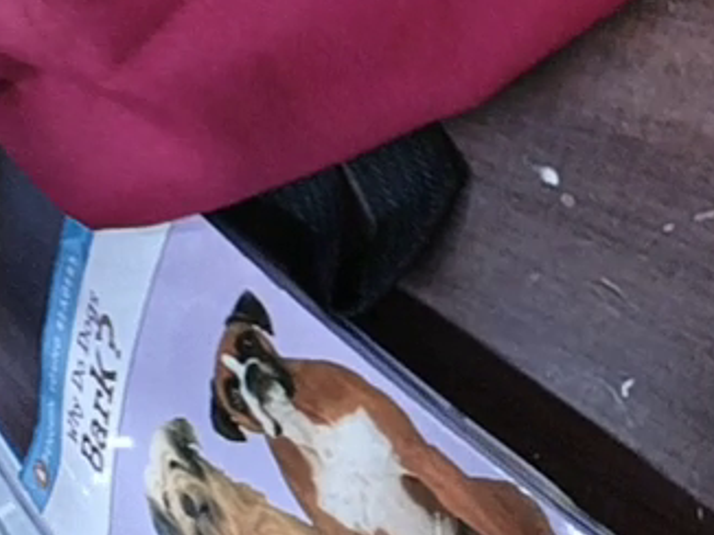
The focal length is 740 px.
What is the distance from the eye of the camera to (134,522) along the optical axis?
0.719 ft

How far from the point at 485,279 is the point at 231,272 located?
62 mm

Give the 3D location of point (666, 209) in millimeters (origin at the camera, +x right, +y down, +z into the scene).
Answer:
(57, -11, 129)

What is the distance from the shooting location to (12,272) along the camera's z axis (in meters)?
0.307

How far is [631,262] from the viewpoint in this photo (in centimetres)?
13.3

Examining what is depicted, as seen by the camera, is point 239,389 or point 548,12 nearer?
point 548,12

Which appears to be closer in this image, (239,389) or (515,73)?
(515,73)

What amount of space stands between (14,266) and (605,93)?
0.263m

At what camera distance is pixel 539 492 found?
0.123 meters

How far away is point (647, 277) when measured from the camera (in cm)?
13.0

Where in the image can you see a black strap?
(364,218)

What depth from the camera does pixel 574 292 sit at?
0.458ft

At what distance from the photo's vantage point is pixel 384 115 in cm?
13.9

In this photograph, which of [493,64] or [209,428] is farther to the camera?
[209,428]

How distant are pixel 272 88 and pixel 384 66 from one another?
0.068ft

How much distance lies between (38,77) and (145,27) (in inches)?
2.45

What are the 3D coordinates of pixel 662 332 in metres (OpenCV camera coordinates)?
(0.056, 0.012, 0.128)

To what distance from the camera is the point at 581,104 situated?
141 millimetres
